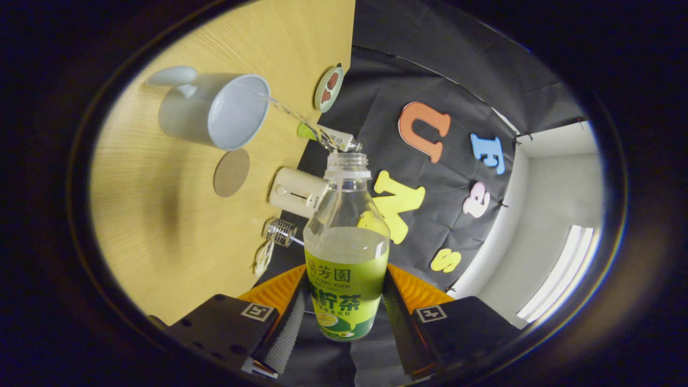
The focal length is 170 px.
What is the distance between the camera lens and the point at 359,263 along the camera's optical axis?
0.315 feet

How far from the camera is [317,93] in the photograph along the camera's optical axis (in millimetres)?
363

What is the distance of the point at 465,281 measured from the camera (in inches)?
42.65

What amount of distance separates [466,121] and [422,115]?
31.8cm

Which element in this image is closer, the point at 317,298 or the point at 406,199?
the point at 317,298

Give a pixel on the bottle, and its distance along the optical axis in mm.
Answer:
[346, 252], 96 mm

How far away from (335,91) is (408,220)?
0.750m

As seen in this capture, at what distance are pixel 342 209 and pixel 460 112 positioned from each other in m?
1.040

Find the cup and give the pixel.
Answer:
(215, 110)

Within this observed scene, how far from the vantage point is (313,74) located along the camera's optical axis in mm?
301

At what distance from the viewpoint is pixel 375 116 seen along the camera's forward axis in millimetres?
687

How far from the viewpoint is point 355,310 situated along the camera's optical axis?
101mm

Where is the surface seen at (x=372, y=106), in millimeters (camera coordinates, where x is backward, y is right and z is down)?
(-668, 104, -465)

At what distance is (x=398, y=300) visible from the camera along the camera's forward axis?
0.085 m

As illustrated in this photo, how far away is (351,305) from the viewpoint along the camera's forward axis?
0.100m

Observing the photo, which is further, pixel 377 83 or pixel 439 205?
pixel 439 205

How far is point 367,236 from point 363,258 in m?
0.016

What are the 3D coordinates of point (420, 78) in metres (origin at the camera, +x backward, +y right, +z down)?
(-0.624, 0.372, -0.708)

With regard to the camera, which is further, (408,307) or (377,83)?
(377,83)

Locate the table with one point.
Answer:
(161, 215)
